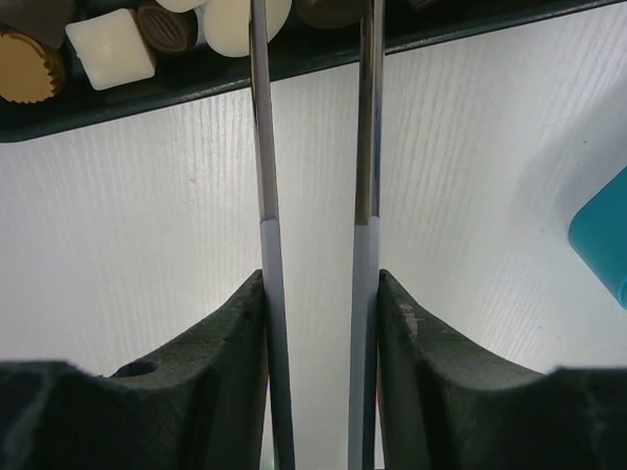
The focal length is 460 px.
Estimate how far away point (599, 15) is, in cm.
20.5
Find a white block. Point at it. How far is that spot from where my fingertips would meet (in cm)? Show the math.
Where the fingertips would meet: at (322, 276), depth ≈ 14.9 cm
White block: at (115, 54), depth ≈ 18.3 cm
Forward = object depth − fingertip depth = 18.3 − 14.9 = 3.4 cm
Right of the fingertips ≈ -8.4 cm
Down from the fingertips ≈ -8.5 cm
Total distance = √(forward² + right² + down²) = √(3.4² + (-8.4)² + (-8.5)²) = 12.4 cm
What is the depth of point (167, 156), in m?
0.229
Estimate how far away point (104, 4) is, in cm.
18.7
